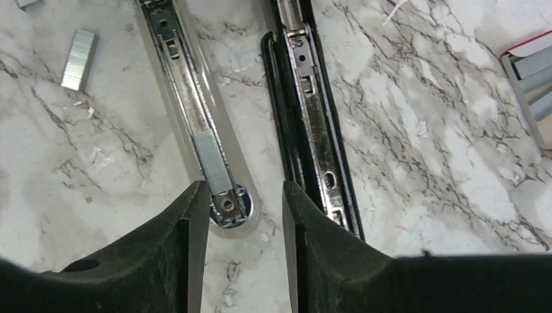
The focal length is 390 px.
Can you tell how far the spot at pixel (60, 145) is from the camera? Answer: 23.7 cm
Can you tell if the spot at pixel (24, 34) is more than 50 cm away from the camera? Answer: no
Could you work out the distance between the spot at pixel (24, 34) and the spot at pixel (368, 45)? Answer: 21.7 cm
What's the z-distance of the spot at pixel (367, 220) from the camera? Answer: 25.7 cm
